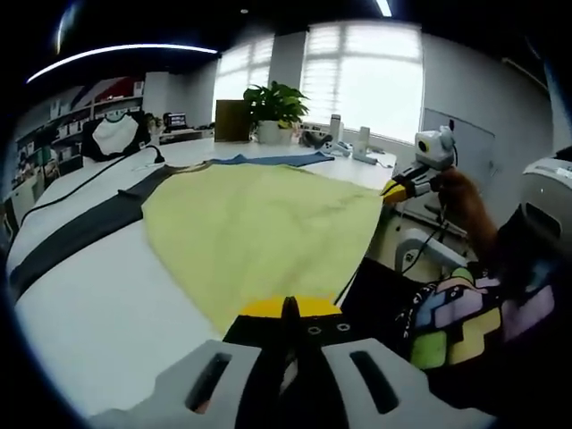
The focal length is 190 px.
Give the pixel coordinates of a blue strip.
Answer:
(268, 162)

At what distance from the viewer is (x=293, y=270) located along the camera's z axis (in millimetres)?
151

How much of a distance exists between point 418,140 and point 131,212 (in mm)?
491

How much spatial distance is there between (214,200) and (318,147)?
0.779 meters

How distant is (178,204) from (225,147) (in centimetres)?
63.6

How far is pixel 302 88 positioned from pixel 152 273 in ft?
9.690

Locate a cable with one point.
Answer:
(74, 189)

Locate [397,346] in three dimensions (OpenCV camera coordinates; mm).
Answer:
(104, 134, 130)

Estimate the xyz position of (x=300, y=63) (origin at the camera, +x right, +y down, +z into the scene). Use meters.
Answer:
(0.121, -2.230, 2.182)

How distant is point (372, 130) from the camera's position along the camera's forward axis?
81.44 inches

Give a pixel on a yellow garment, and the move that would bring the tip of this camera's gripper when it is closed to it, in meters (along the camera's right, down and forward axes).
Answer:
(260, 222), offset (-0.034, -0.038, 0.088)

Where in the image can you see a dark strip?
(80, 232)

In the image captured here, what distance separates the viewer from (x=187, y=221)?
0.196 m

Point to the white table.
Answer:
(98,295)

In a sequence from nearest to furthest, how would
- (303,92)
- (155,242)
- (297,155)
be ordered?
(155,242) < (297,155) < (303,92)

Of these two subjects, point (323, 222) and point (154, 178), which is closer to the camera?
point (323, 222)

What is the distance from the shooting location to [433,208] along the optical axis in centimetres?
113.1

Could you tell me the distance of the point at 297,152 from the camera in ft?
2.490

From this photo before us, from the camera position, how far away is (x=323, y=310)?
0.276 feet

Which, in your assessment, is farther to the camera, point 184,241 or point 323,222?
point 323,222

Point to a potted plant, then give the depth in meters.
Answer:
[268, 107], 0.889 meters

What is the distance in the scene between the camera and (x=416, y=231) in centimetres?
37.4

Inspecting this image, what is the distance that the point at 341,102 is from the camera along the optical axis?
84.71 inches
